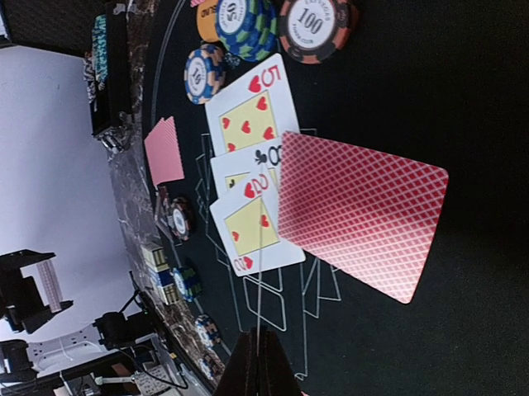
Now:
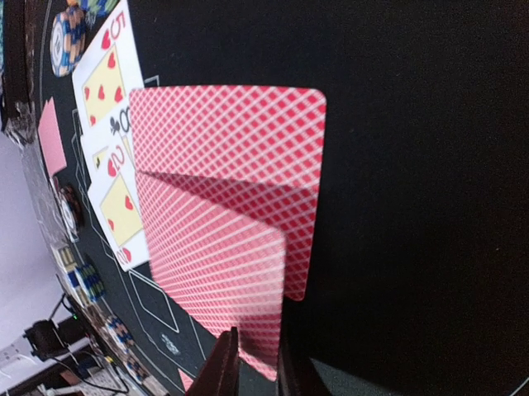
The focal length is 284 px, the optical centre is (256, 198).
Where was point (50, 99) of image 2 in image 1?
[169, 117]
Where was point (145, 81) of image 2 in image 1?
[302, 129]
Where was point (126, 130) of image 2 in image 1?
[274, 163]
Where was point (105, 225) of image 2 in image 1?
[226, 236]
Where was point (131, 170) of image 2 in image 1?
[274, 196]
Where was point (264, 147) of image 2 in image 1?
[404, 197]
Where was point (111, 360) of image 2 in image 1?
[175, 356]
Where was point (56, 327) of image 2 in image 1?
[126, 320]
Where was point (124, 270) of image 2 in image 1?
[238, 275]
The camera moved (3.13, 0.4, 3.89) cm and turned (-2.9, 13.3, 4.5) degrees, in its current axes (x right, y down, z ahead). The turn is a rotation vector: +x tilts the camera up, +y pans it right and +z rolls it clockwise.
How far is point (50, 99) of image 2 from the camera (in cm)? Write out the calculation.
Match in image 1: (169, 117)
Lens distortion: too large to triangulate
Estimated depth ≈ 19.6 cm
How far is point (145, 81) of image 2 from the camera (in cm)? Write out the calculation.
Match in image 1: (302, 129)
Lens distortion: too large to triangulate
Estimated depth ≈ 9.9 cm
